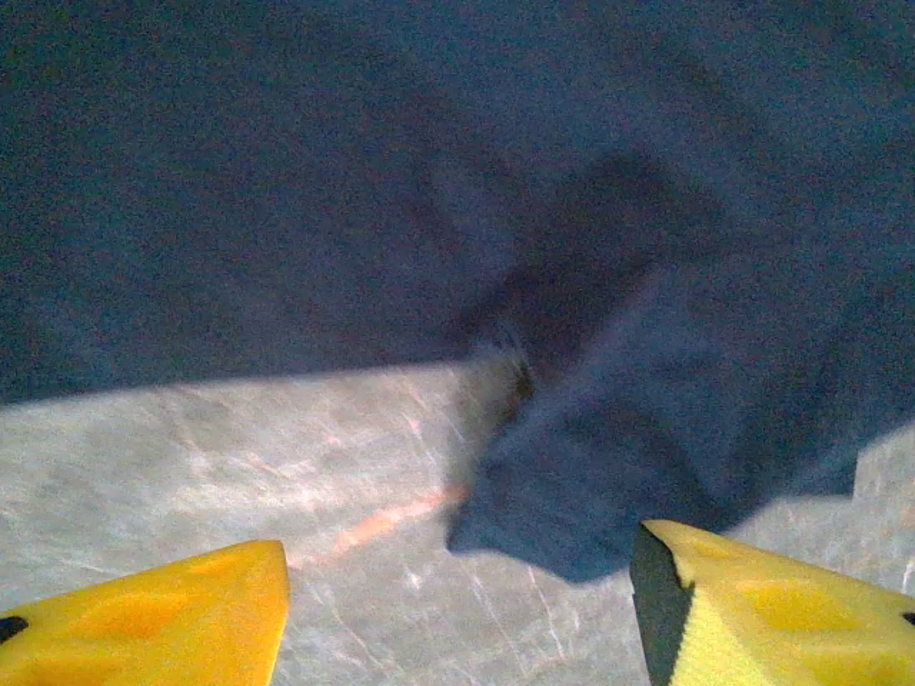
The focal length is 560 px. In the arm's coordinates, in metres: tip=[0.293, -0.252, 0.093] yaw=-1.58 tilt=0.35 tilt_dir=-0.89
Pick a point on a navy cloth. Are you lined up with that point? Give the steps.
Navy cloth: pixel (652, 196)
Going straight down, the gripper lands at: (387, 402)
Error right in the image ≈ 0.083 m
Error up in the image ≈ 0.060 m
Image right, in the arm's axes = (cos(yaw), sin(yaw)) = (cos(-1.58), sin(-1.58)) = (-0.009, -1.000)
Image up, in the arm's axes = (-sin(yaw), cos(yaw)) = (1.000, -0.009)
Move = error right * image right + error up * image up = 0.083 * (-0.009, -1.000) + 0.060 * (1.000, -0.009) = (0.059, -0.084) m
New position = tip + move = (0.293, -0.252) + (0.059, -0.084) = (0.352, -0.336) m
Length of the move = sqrt(0.059^2 + (-0.084)^2) = 0.103 m
Lined up (within 0.02 m)? 0.103 >= 0.02, so no
